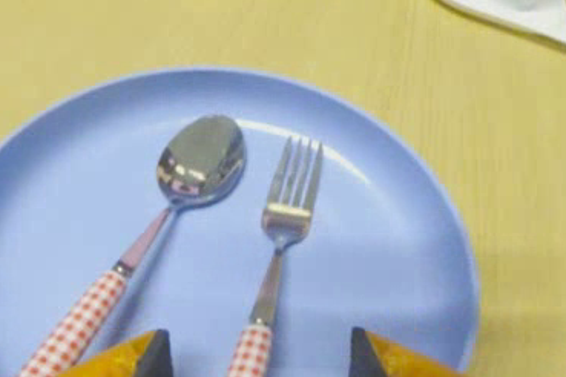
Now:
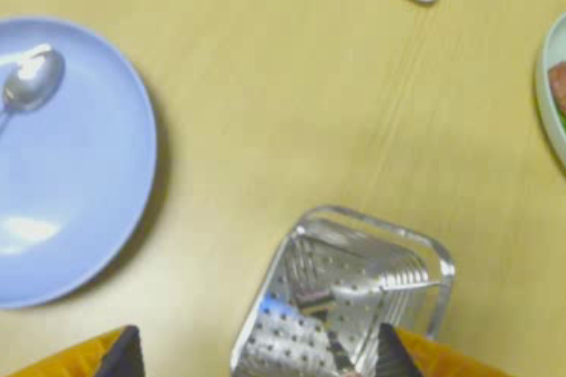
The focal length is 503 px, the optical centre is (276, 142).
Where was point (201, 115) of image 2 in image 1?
[442, 178]
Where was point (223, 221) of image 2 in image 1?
[522, 296]
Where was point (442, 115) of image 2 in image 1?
out of view
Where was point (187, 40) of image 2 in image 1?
[381, 98]
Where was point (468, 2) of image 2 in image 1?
out of view
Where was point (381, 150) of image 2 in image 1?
out of view
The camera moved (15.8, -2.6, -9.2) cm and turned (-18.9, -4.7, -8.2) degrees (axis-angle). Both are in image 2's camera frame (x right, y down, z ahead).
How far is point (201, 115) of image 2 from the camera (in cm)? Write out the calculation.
Match in image 1: (442, 178)
Lens distortion: too large to triangulate
Depth by eye ~ 33.1 cm
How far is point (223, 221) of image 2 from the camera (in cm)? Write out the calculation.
Match in image 1: (522, 296)
Lens distortion: too large to triangulate
Depth by eye ~ 30.7 cm
